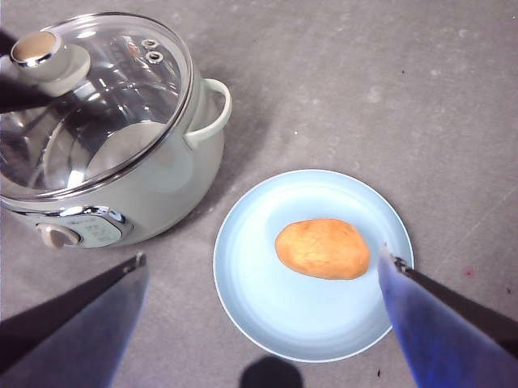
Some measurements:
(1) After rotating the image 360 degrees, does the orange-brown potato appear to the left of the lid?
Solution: no
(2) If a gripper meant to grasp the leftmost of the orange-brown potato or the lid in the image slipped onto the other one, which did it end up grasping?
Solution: the orange-brown potato
